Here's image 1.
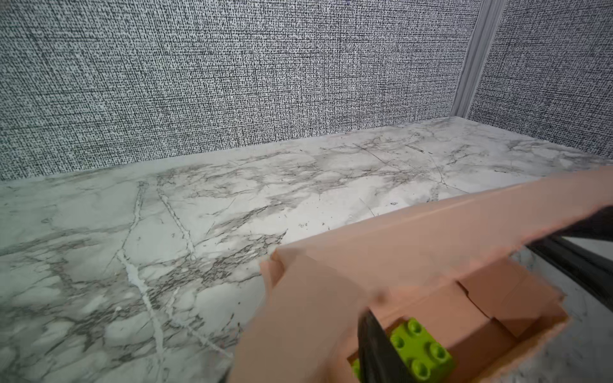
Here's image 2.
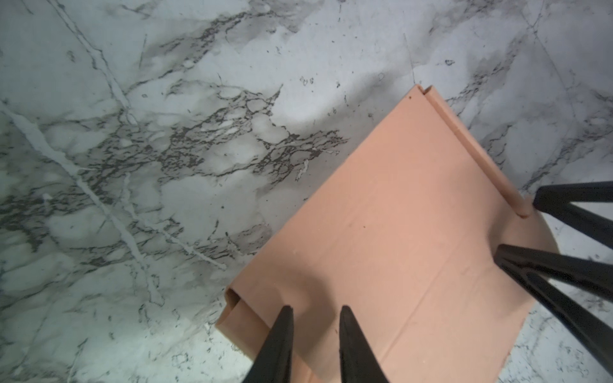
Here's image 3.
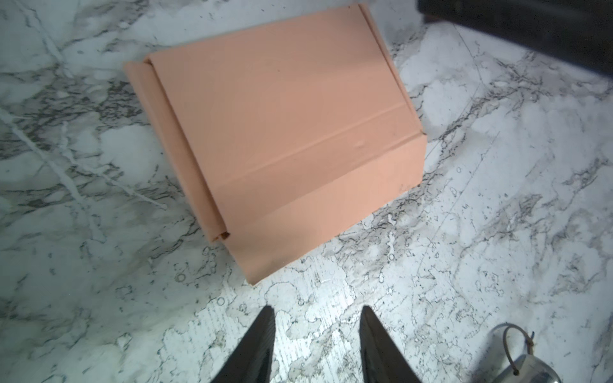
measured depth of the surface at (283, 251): 13.3cm
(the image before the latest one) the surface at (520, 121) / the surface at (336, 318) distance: 22.5cm
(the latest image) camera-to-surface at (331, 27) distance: 14.5cm
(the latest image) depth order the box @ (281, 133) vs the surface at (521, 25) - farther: the box @ (281, 133)
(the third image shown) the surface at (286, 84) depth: 13.0cm
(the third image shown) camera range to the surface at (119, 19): 15.2cm
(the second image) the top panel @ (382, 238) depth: 11.1cm
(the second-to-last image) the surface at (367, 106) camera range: 16.2cm
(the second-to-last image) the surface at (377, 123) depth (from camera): 16.2cm
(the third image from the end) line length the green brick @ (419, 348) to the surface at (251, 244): 16.3cm
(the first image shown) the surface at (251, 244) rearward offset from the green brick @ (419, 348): 8.9cm
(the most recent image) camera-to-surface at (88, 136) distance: 14.1cm
